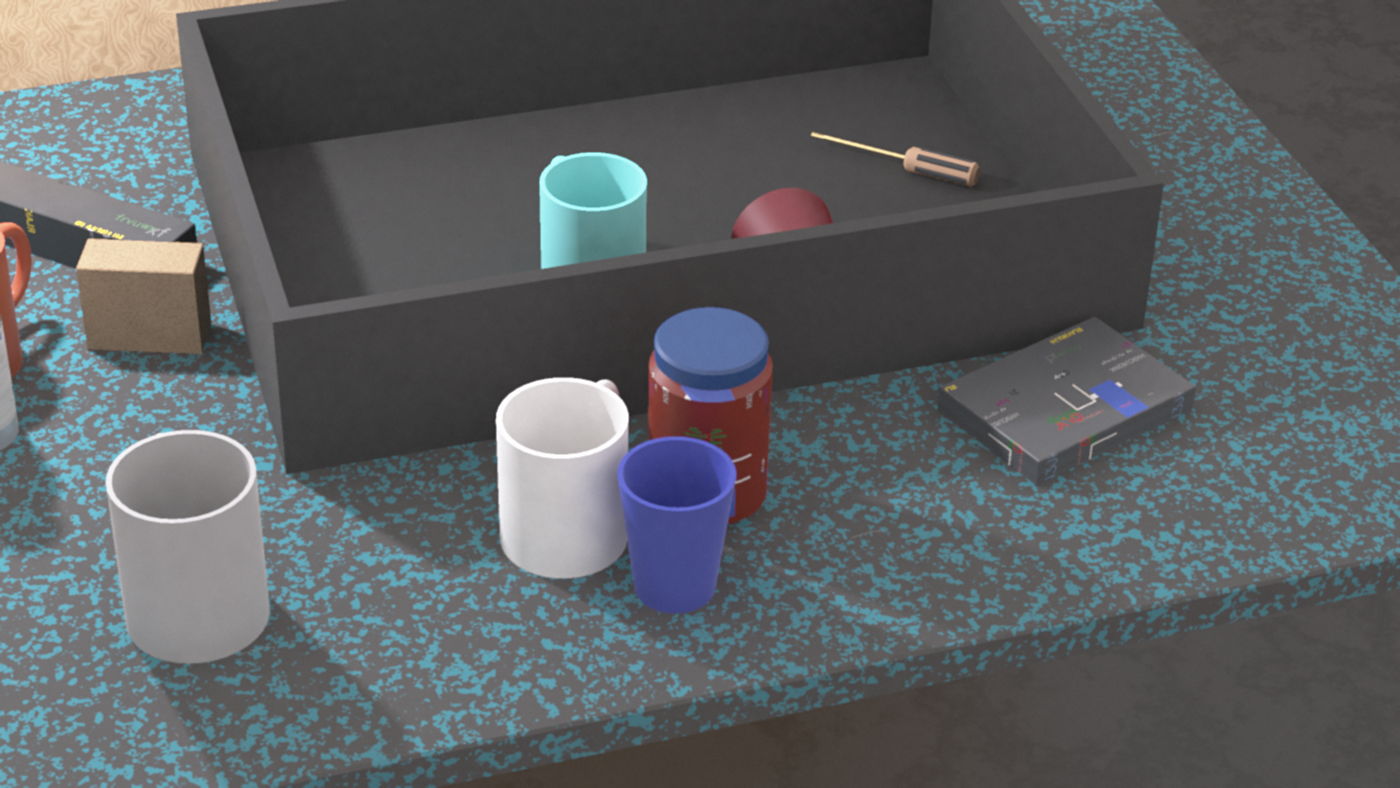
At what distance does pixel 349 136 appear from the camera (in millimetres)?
2103

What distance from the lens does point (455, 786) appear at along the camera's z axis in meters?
2.64

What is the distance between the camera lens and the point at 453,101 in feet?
6.93

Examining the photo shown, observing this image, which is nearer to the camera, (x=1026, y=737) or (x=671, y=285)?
(x=671, y=285)

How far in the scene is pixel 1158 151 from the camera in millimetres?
2115

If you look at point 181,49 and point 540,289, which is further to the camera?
point 181,49

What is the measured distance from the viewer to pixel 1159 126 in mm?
2144

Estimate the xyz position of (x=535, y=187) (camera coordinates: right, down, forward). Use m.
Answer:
(-0.122, -0.153, 2.052)

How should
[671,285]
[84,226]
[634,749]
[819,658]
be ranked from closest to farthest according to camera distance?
[819,658] < [671,285] < [84,226] < [634,749]

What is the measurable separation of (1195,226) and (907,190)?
0.21 meters

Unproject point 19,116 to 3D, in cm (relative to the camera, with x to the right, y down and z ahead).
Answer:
(-52.1, -21.2, 212.3)

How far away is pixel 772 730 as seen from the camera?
8.884 feet

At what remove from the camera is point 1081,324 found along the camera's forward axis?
1895mm

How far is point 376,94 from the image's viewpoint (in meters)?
2.09

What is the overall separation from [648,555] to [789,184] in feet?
1.61

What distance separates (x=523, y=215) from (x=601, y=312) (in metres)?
0.26

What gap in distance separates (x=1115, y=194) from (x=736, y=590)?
38.9 cm
